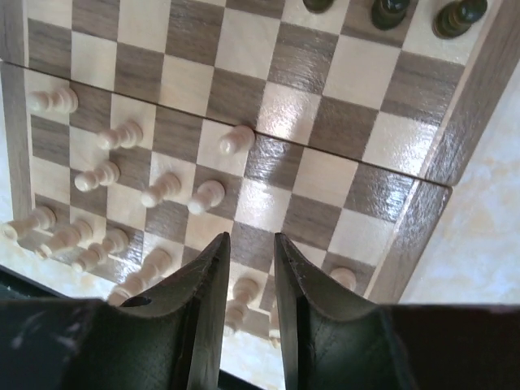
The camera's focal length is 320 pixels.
The dark pawn at (456,18) is the target. Which way does the pale pawn at (210,194) have to move in the image to reach it, right or left?
right

Does the pale pawn at (210,194) lie farther from the camera than the dark pawn at (456,18), or closer to it?
farther

For reaching the pale pawn at (210,194), does the dark pawn at (456,18) go up or down in the picture?
down

